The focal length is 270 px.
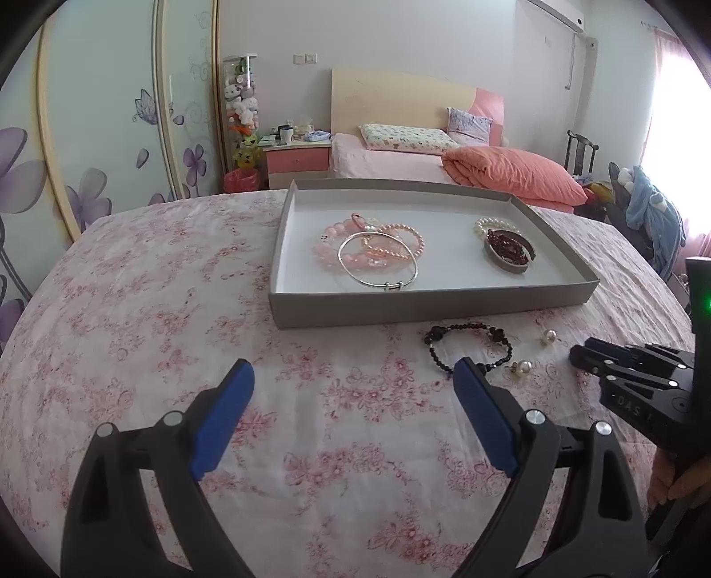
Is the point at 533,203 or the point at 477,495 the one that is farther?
the point at 533,203

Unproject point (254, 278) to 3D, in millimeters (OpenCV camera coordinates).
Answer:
(-88, -10, 229)

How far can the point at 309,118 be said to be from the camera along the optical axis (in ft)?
5.840

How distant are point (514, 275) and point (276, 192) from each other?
12.95 inches

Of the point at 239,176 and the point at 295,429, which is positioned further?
the point at 239,176

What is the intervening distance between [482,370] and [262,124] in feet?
7.282

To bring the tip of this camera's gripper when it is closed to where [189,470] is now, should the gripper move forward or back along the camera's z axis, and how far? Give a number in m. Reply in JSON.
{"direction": "back", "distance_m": 0.082}

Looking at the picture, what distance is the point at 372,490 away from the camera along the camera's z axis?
0.376 ft

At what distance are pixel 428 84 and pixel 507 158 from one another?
44.95 inches

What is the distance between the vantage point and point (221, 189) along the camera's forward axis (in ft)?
6.208

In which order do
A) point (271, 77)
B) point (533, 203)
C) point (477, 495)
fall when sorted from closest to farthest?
1. point (477, 495)
2. point (533, 203)
3. point (271, 77)

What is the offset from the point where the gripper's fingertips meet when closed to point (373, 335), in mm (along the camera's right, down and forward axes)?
(13, -3, 61)

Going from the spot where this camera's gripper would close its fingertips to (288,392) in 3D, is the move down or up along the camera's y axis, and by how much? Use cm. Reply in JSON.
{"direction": "down", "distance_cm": 2.8}

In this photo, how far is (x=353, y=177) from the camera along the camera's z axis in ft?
3.991

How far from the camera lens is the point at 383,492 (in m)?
0.114

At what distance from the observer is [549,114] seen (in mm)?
1768

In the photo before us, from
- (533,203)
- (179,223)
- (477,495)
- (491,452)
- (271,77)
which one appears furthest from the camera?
(271,77)

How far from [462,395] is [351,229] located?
0.209 meters

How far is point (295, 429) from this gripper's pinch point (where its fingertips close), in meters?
0.056

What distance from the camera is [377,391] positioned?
0.525 ft

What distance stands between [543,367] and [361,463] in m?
0.155

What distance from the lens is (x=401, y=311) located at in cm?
18.9

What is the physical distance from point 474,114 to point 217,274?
2387 mm

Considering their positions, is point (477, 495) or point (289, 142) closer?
point (477, 495)

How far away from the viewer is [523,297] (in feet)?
0.643

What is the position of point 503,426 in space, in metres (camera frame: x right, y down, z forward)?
(0.046, 0.042, 0.067)

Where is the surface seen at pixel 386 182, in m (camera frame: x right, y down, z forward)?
(0.041, -0.138, 0.329)
